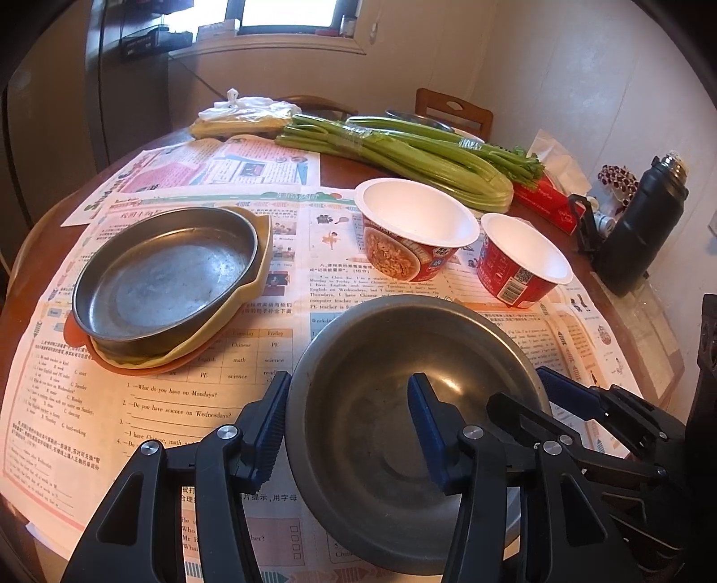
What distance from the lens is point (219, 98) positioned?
2.944 feet

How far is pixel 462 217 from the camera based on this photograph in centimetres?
22.6

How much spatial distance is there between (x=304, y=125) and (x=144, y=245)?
13.65 inches

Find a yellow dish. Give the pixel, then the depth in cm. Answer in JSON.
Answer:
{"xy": [262, 265], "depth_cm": 13.8}

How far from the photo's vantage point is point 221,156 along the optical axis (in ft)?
1.122

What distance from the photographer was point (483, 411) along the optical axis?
147 mm

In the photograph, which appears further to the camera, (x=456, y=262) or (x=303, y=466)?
(x=456, y=262)

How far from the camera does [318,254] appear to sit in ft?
0.761

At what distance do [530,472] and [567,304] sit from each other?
29.3cm

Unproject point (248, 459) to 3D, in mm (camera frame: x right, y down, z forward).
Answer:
(-32, 46, 70)

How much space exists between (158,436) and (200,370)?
0.050 meters

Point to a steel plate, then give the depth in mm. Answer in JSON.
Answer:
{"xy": [166, 278], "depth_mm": 160}

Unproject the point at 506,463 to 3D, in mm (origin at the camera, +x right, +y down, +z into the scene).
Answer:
(43, 45, 61)

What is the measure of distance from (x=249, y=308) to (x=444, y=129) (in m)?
0.620

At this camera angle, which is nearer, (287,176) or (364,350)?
(364,350)

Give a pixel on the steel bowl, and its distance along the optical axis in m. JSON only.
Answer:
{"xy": [403, 431], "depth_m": 0.147}

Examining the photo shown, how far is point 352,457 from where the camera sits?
13.1 centimetres

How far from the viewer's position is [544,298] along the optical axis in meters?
0.256

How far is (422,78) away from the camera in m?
1.001

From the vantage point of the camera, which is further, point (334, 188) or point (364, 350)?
point (334, 188)
